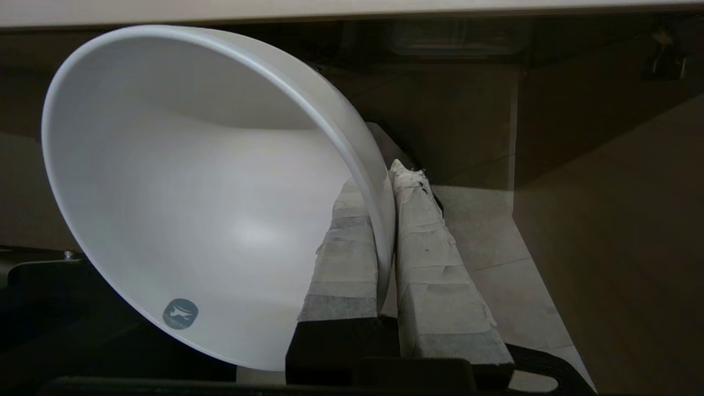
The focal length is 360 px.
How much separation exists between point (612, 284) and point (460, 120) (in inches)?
24.26

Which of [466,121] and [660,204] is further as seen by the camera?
[466,121]

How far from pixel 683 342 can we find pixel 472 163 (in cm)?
73.6

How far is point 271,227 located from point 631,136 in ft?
1.197

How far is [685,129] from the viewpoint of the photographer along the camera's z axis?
27.5cm

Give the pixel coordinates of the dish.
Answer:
(182,193)

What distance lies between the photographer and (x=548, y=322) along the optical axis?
1213mm

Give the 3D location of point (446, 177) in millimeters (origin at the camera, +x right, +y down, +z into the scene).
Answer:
(264, -60, 1022)

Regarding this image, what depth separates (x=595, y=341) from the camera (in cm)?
45.4

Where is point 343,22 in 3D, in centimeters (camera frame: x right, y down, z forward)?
(-0.7, -10.1, 20.3)

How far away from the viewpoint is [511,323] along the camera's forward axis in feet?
4.108

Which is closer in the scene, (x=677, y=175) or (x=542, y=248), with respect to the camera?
(x=677, y=175)

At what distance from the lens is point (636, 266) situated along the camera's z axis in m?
0.350

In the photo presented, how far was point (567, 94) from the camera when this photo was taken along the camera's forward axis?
52.7cm

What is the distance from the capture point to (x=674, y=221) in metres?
0.289

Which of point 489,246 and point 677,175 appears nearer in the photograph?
point 677,175

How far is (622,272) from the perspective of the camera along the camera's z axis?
0.378 metres

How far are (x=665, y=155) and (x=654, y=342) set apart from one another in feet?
0.562
